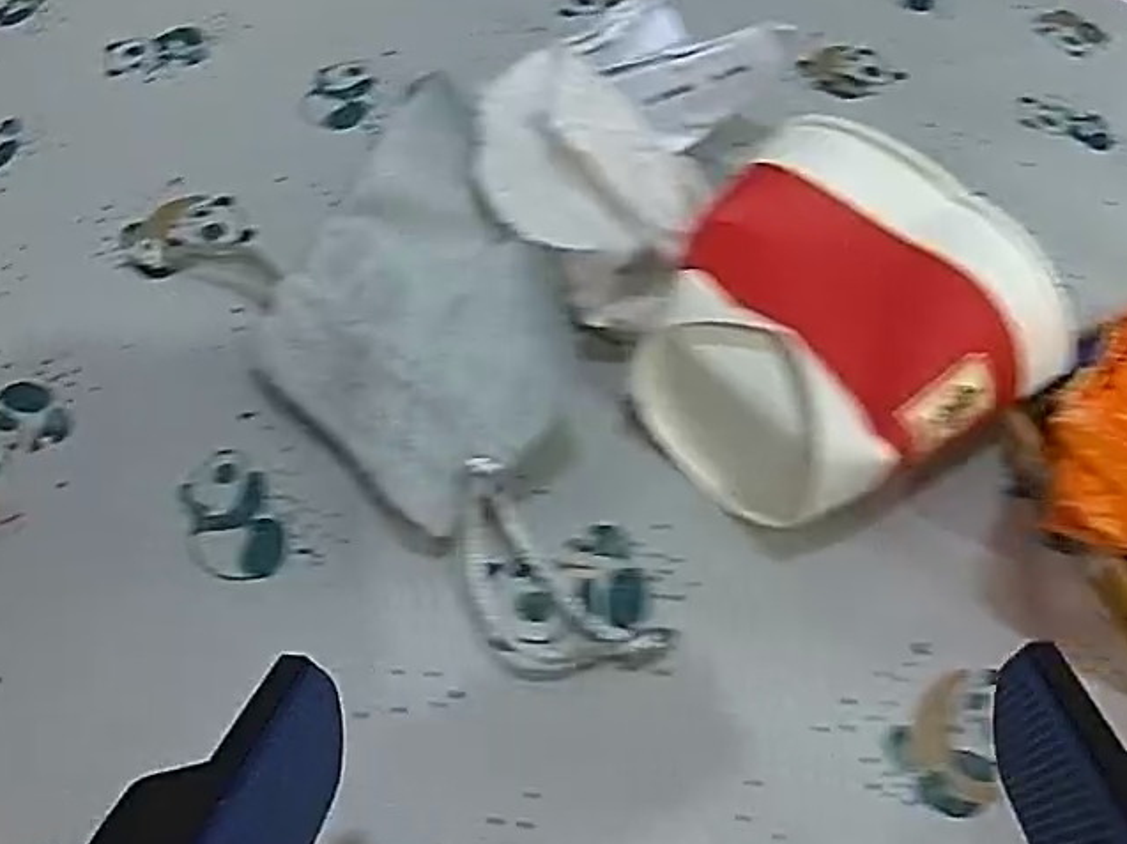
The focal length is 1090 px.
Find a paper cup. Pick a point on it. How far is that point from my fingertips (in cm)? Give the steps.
Where the fingertips would meet: pixel (659, 653), depth ≈ 13.1 cm
Paper cup: pixel (843, 326), depth ≈ 22.4 cm
Ahead = object depth - fingertip depth = 22.4 - 13.1 = 9.3 cm
Right of the fingertips ≈ 3.8 cm
Down from the fingertips ≈ -4.4 cm
Straight-line distance = sqrt(ahead^2 + right^2 + down^2) = sqrt(9.3^2 + 3.8^2 + (-4.4)^2) = 11.0 cm
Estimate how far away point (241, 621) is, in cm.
20.3
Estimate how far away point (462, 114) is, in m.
0.237
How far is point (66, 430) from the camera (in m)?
0.224
